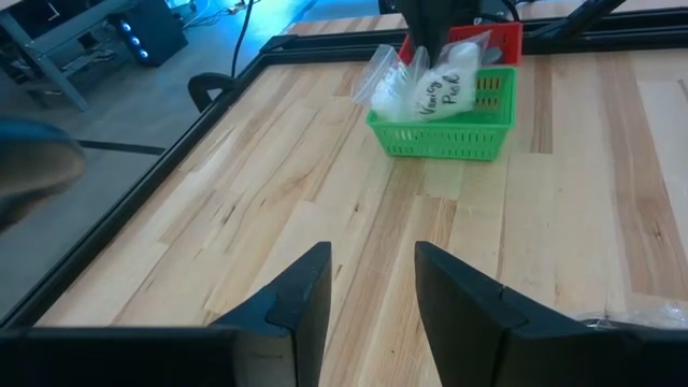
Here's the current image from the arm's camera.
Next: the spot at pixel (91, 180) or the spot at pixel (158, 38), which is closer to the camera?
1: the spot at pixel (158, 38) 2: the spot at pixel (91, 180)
2: the spot at pixel (91, 180)
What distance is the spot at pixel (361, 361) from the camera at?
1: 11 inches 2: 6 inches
1: 11 inches
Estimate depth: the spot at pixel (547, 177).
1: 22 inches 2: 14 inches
2: 14 inches
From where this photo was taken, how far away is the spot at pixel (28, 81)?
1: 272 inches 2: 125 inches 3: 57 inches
2: 125 inches
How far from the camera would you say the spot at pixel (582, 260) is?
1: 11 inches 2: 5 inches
1: 11 inches
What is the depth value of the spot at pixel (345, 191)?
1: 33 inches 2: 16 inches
2: 16 inches
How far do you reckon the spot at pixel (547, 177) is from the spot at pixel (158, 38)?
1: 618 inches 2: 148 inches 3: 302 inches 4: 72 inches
2: 148 inches
